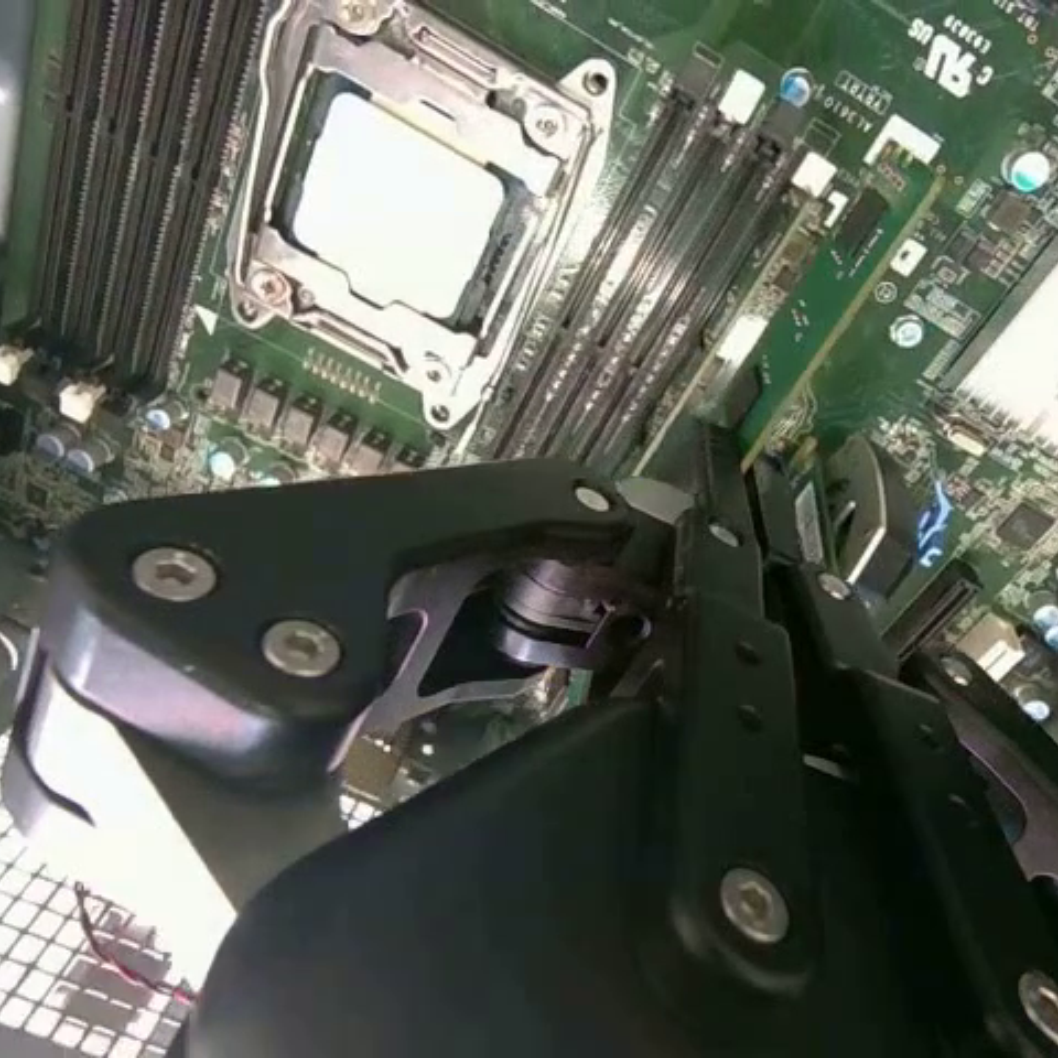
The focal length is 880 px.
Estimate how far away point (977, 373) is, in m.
0.208
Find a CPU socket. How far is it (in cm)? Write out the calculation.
Pixel: (417, 181)
Edge pixels: (245, 164), (558, 255)
Size in the image = sqrt((558 - 245)^2 + (255 - 164)^2) = 326 px
Actual size ≈ 7.7 cm
Distance from the camera = focal length * actual size / size in the image = 880 * 7.7 / 326 = 20.8 cm
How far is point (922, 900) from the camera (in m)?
0.076
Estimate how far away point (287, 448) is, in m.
0.250
